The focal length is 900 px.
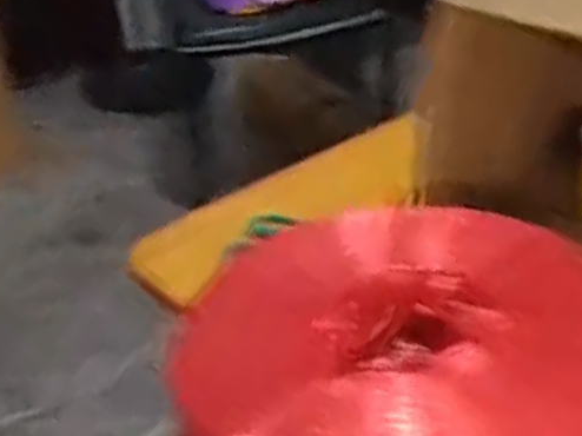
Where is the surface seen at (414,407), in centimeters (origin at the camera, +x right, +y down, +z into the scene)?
(6.9, 10.5, 49.8)

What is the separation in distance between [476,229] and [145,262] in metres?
0.426

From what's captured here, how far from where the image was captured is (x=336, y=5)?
2460 mm

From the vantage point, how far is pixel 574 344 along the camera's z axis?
53.4 cm

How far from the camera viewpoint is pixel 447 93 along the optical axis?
2.401 feet

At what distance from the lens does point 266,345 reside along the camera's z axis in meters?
0.638

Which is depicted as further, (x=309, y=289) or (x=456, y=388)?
(x=309, y=289)

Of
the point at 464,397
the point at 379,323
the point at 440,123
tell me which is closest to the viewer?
the point at 464,397

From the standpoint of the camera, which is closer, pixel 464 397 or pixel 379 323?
pixel 464 397

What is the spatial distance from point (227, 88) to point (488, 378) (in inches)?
81.65

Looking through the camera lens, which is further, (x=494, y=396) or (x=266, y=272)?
(x=266, y=272)

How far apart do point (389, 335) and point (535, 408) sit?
4.63 inches

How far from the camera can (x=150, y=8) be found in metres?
2.714

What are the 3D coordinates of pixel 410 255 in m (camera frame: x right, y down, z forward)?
(0.083, 0.026, 0.630)

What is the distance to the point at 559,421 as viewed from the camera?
0.513m

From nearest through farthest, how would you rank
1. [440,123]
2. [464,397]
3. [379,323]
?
[464,397], [379,323], [440,123]

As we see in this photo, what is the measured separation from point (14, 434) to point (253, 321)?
1.257 m

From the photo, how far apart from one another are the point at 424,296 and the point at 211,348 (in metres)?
0.154

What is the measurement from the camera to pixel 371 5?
8.343ft

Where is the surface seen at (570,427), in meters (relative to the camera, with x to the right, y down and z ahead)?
(0.160, 0.119, 0.513)

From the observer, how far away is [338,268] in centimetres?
65.7

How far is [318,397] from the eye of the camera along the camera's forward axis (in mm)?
516

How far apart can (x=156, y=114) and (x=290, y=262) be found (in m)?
1.890
